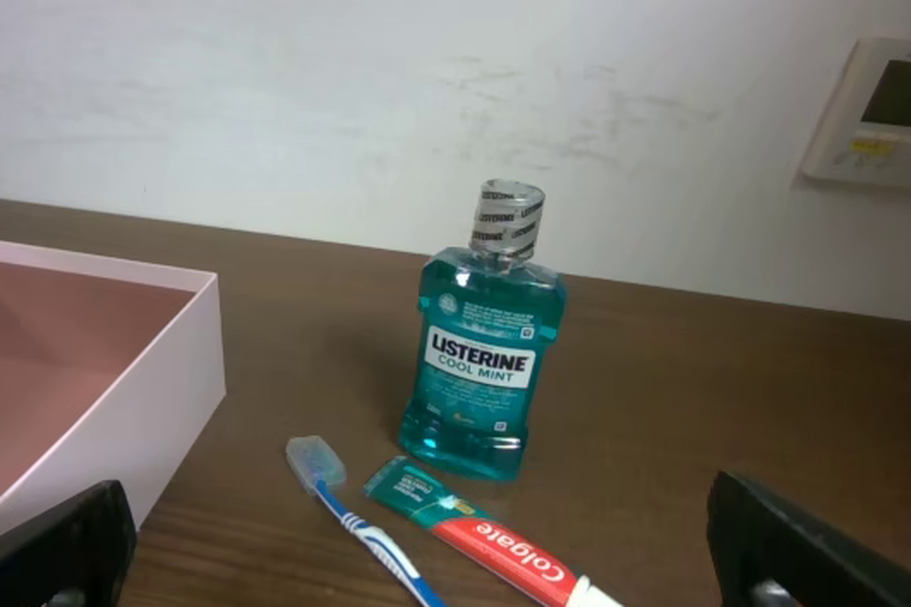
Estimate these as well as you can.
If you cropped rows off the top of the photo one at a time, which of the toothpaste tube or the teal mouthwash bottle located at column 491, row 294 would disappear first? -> The teal mouthwash bottle.
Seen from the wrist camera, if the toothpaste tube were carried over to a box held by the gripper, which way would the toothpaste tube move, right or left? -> Left.
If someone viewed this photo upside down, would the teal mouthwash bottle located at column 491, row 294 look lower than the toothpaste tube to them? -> Yes.
